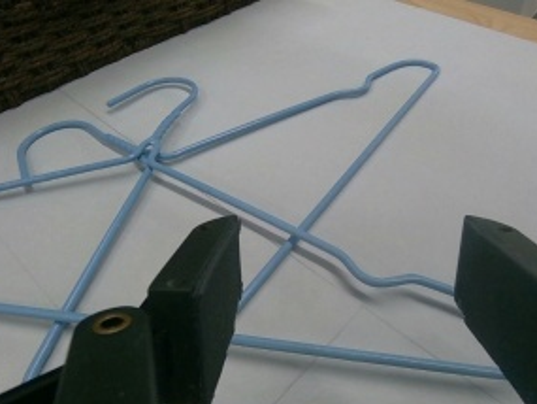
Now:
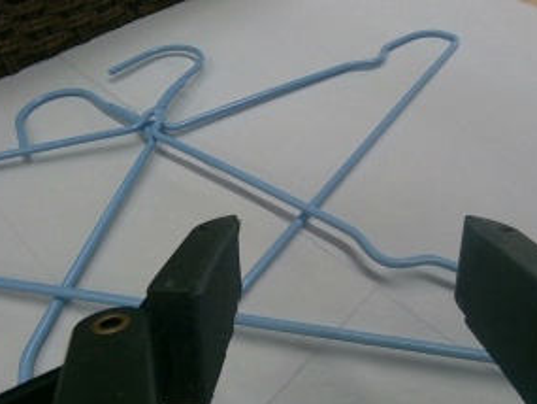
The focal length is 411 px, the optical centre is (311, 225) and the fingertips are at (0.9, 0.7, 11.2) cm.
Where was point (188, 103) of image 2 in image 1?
[183, 132]
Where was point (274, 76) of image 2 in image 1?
[264, 105]
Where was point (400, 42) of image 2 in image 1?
[384, 71]
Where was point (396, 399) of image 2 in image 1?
out of view
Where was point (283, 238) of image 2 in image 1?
[274, 261]
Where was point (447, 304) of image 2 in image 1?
[430, 321]
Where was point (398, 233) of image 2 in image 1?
[382, 253]
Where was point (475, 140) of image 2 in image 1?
[456, 164]
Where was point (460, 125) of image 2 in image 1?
[441, 149]
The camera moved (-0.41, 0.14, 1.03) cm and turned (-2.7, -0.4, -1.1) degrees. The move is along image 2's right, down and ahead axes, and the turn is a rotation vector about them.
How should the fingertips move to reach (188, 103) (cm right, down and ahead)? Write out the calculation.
Match in image 1: (183, 132)
Lens distortion: small
Without the rotation = (183, 132) rotated by (2.7, 0.4, 1.1) degrees = (187, 109)
Shift in y = 109 − 103 = 6 px, too small to triangulate
Estimated depth ≈ 25.9 cm
Right of the camera = (x − centre x) × depth / focal length = (188 − 311) × 25.9 / 411 = -7.8 cm
Down from the camera = (y − centre y) × depth / focal length = (103 − 225) × 25.9 / 411 = -7.7 cm
From the fingertips = (right, down, depth) − fingertips = (-7.8, -7.7, 25.9) − (0.9, 0.7, 11.2) = (-8.7, -8.4, 14.7) cm
Between the fingers? no
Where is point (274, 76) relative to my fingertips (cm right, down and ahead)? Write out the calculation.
Match in image 1: (264, 105)
Lens distortion: small
Without the rotation = (264, 105) rotated by (2.7, 0.4, 1.1) degrees = (269, 83)
Shift in y = 83 − 76 = 7 px, too small to triangulate
Estimated depth ≈ 27.6 cm
Right of the camera = (x − centre x) × depth / focal length = (274 − 311) × 27.6 / 411 = -2.5 cm
Down from the camera = (y − centre y) × depth / focal length = (76 − 225) × 27.6 / 411 = -10.0 cm
From the fingertips = (right, down, depth) − fingertips = (-2.5, -10.0, 27.6) − (0.9, 0.7, 11.2) = (-3.4, -10.7, 16.4) cm
Between the fingers? no
